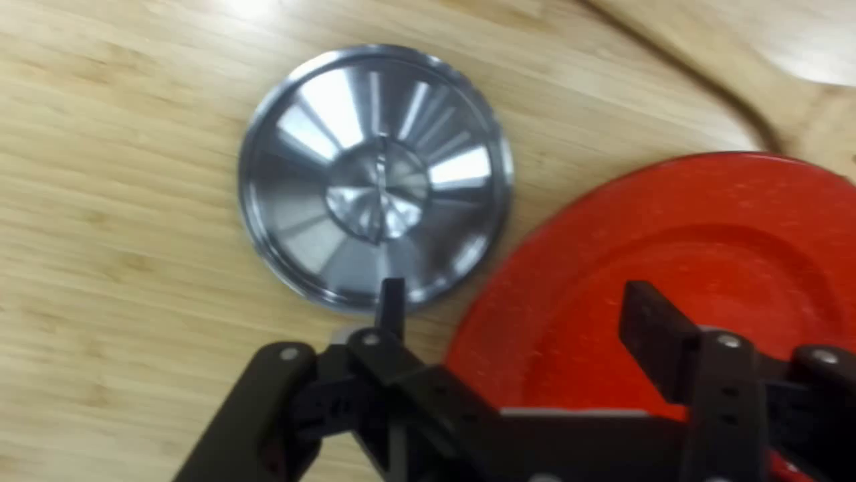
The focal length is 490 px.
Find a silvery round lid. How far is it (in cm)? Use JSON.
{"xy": [376, 166], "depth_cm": 21.7}
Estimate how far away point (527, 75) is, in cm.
21.5
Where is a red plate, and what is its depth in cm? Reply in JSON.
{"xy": [723, 225], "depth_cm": 22.4}
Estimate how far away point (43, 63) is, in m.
0.199
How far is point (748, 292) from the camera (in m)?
0.243
